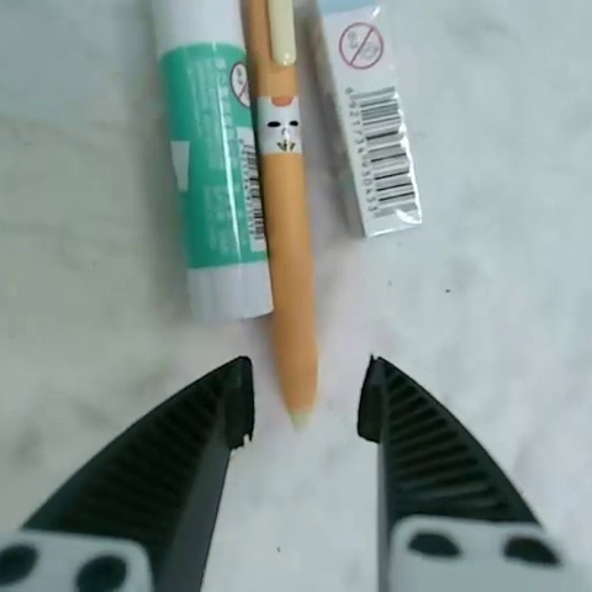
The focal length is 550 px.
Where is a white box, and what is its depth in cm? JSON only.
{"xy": [371, 123], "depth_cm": 14.7}
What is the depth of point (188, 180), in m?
0.143
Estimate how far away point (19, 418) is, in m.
0.159
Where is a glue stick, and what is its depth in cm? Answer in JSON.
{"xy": [217, 160], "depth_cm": 14.1}
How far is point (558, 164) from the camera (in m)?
0.161
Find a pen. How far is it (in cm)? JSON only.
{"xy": [290, 246], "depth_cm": 15.0}
